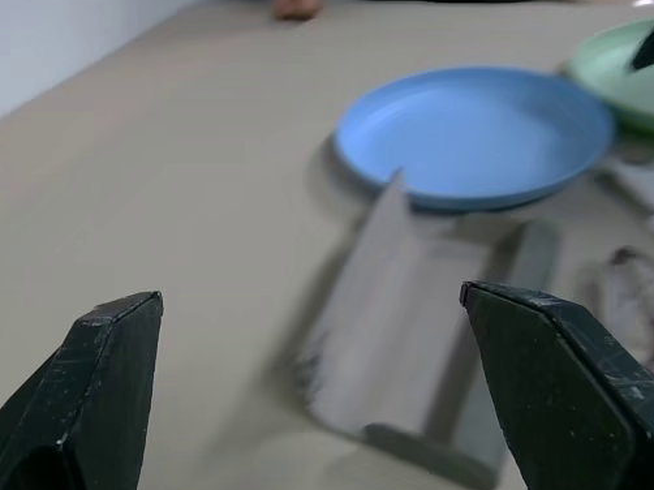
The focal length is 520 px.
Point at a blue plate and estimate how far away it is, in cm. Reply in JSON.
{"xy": [540, 133], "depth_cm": 37.6}
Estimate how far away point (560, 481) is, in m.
0.073
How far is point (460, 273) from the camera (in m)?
0.290
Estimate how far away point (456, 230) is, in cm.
31.5
